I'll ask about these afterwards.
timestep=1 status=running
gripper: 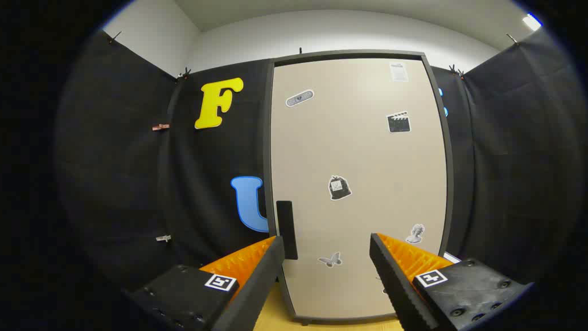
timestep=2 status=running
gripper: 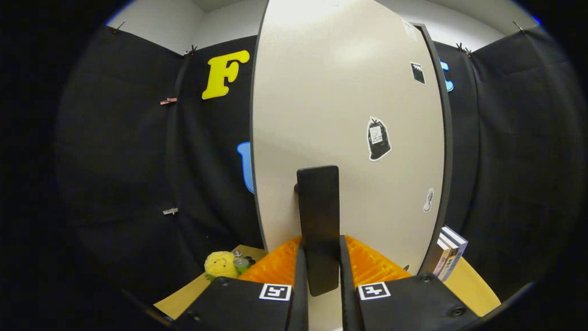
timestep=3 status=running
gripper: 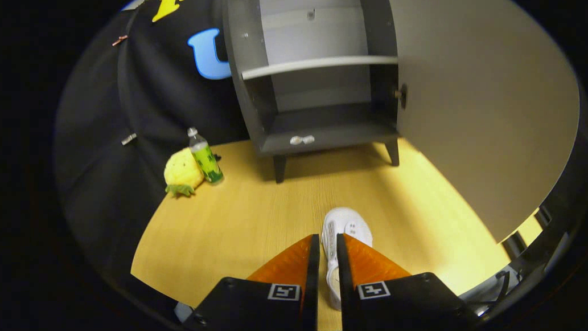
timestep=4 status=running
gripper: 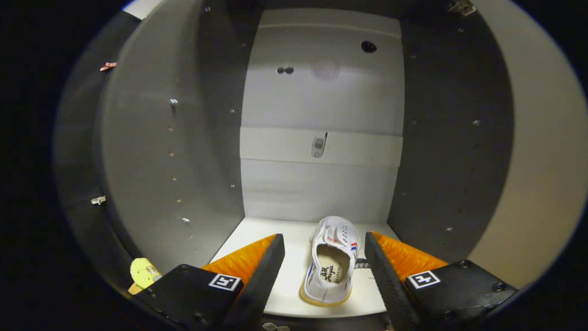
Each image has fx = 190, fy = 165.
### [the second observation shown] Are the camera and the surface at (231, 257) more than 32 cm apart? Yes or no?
yes

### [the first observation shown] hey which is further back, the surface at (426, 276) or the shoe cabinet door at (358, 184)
shoe cabinet door at (358, 184)

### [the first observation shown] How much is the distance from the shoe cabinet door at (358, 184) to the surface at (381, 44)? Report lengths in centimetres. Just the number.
125.6

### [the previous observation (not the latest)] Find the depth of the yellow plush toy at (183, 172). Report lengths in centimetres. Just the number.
52.0

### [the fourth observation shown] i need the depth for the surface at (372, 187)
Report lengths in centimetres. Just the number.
37.1

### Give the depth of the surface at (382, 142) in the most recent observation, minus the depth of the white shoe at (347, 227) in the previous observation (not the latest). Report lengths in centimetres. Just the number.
4.7

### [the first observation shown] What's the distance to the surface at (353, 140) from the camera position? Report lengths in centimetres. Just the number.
35.2

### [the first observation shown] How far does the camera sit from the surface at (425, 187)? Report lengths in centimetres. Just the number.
30.2

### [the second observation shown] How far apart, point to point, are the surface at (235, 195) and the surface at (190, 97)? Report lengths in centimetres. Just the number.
68.5

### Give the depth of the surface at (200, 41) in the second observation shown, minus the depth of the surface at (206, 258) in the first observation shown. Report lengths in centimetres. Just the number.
14.1

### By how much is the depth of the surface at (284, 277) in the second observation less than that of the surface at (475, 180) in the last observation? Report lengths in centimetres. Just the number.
4.5

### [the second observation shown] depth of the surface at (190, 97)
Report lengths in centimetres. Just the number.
89.7

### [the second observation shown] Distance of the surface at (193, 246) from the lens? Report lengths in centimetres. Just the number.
89.2

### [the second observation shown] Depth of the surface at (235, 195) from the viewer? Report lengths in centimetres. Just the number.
87.5

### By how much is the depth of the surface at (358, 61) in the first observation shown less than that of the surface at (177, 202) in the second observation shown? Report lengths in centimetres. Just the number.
54.9

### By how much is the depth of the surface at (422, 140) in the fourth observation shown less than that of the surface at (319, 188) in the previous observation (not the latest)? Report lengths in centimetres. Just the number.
21.6

